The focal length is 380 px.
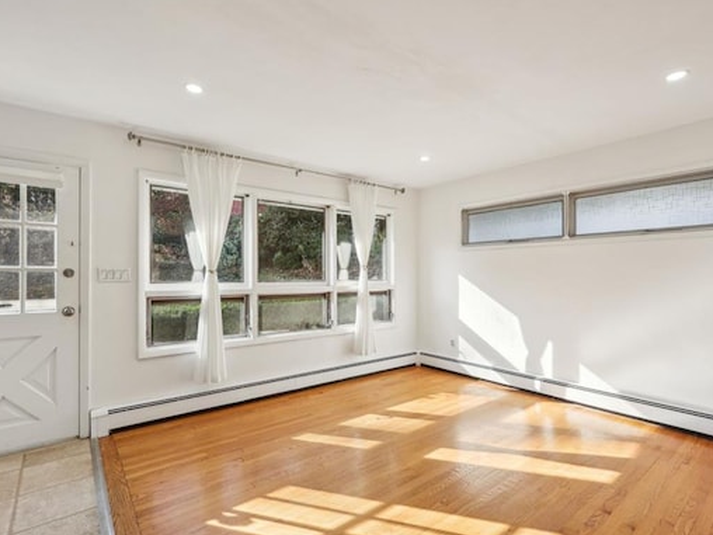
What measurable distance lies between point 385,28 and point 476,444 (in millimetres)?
2887

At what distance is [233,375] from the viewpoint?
3.89 metres

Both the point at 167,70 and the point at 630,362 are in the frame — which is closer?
the point at 167,70

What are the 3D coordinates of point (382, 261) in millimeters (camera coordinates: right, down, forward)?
(384, -76, 5396)

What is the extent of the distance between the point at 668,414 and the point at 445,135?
10.2 ft

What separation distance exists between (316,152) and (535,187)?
245 cm

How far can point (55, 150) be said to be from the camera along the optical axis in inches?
121

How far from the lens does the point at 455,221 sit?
508cm

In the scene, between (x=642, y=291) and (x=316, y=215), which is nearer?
(x=642, y=291)

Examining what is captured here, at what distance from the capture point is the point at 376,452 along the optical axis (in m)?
2.77

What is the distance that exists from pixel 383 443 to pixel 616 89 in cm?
308

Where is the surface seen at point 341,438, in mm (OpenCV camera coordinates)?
(-112, 1388, 3037)

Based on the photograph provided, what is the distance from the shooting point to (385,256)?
5412mm

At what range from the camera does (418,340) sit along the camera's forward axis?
18.2 ft

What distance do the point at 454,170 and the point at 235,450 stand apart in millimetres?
3768

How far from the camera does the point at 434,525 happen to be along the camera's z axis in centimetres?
195

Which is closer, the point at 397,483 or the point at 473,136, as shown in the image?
the point at 397,483

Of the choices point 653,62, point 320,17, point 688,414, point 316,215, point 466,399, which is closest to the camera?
point 320,17

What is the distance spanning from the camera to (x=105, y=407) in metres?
3.19

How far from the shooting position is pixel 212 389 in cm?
373

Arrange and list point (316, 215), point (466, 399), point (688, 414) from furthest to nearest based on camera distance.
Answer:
point (316, 215)
point (466, 399)
point (688, 414)

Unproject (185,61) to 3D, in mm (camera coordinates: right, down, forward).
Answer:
(-1008, -1225, 2310)

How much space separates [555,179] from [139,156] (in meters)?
4.10
